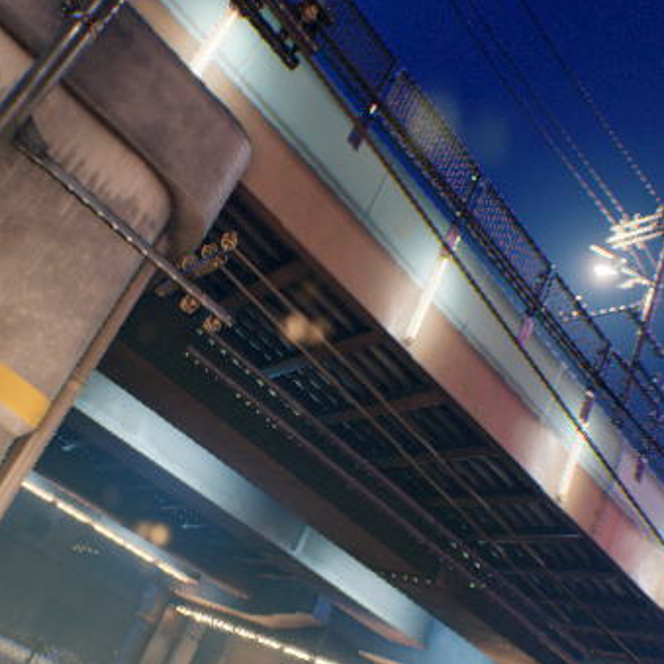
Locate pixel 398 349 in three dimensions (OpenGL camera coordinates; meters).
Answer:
(1.03, -0.37, -10.79)

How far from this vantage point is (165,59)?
7539 millimetres

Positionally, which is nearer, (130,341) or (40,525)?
(130,341)

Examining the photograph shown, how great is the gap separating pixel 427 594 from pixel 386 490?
386 centimetres

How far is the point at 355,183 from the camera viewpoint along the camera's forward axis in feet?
34.6

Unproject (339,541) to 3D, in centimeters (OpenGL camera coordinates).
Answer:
(21, -541, -1574)

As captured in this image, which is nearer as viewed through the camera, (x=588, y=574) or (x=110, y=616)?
(x=588, y=574)

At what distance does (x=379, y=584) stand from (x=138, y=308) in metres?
14.7

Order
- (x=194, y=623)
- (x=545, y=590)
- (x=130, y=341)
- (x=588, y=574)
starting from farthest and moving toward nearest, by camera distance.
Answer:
(x=194, y=623) > (x=545, y=590) > (x=588, y=574) > (x=130, y=341)

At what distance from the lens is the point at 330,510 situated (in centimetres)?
1403

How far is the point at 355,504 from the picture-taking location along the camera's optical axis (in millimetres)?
14068

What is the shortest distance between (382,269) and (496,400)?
11.5 ft

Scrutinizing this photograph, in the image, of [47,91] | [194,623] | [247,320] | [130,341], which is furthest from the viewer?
[194,623]

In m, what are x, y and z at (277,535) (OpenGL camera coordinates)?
(-1.69, -6.41, -18.93)

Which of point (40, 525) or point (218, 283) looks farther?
point (40, 525)

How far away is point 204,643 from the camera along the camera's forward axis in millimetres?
53884

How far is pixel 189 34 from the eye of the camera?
8.90 meters

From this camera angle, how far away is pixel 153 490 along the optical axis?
26835mm

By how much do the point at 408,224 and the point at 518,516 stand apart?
757 centimetres

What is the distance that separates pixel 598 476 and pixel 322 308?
7.34 m

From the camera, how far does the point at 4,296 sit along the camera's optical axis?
580 cm

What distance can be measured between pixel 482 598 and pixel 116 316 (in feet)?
44.3

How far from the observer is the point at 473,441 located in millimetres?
12712
